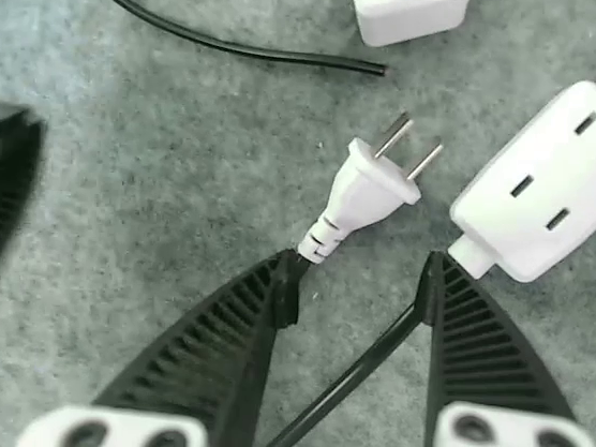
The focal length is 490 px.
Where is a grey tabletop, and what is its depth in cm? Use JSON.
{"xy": [145, 136], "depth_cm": 18.7}
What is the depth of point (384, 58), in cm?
17.2
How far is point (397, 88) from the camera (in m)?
0.171
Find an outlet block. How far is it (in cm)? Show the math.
Pixel: (557, 184)
Edges: (505, 145), (590, 235)
Apparent span = sqrt((590 - 505)^2 + (235 - 145)^2) = 124 px
Physical span ≈ 3.3 cm
Depth = focal length * physical span / apparent span = 490 * 3.3 / 124 = 13.0 cm
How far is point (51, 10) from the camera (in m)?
0.197
